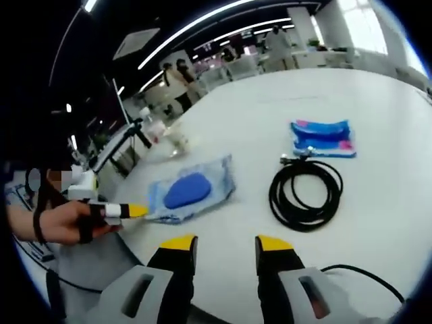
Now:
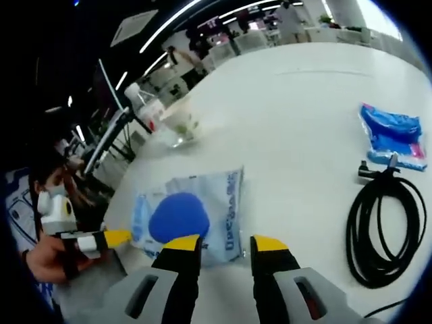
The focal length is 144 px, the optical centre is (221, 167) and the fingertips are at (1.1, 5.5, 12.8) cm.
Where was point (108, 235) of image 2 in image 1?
[131, 207]
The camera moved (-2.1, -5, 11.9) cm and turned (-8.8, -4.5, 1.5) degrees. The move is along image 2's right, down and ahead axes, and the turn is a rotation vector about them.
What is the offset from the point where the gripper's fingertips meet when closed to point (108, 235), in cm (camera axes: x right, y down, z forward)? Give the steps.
In image 1: (131, 207)
Lens distortion: too large to triangulate
Depth by eye ≈ 14.5 cm
Right of the camera ≈ -17.0 cm
Down from the camera ≈ 10.2 cm
From the fingertips = (right, down, depth) - fingertips = (-17.0, 10.2, 14.5) - (1.1, 5.5, 12.8) = (-18.1, 4.7, 1.7) cm
Between the fingers? no
